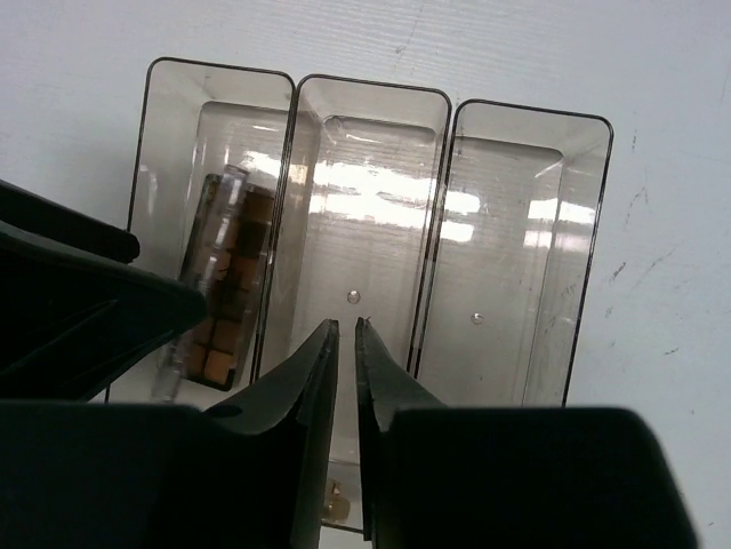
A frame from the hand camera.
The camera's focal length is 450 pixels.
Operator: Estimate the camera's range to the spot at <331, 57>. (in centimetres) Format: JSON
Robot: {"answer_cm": 28.3}
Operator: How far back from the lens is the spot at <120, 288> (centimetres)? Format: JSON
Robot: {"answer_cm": 14.7}
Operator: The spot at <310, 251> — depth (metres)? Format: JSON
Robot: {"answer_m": 0.289}
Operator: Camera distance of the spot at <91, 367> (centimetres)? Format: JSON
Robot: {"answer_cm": 14.8}
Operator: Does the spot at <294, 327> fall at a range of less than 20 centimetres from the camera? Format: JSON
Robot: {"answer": false}
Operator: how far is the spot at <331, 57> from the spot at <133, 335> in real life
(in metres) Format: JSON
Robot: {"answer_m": 0.214}
